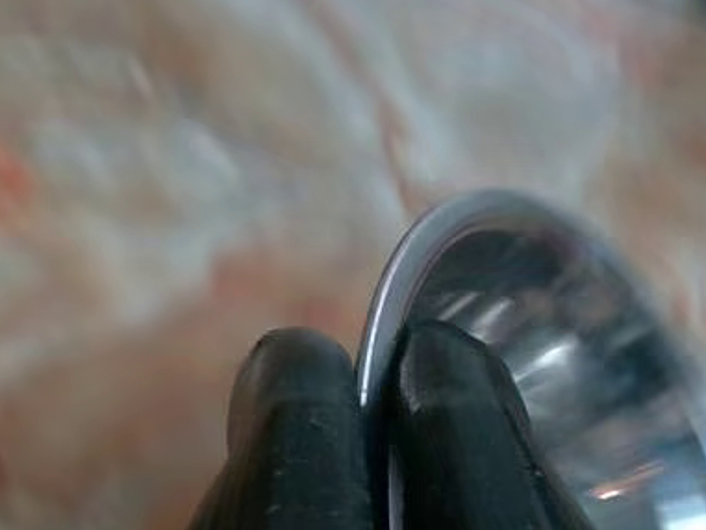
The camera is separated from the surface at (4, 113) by 10.8 in.
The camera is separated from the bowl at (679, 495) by 7.1 in.
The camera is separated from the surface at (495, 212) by 5.5 in.
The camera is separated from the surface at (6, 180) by 9.7 in.
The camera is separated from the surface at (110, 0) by 14.6 in.
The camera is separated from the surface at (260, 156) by 12.0 in.
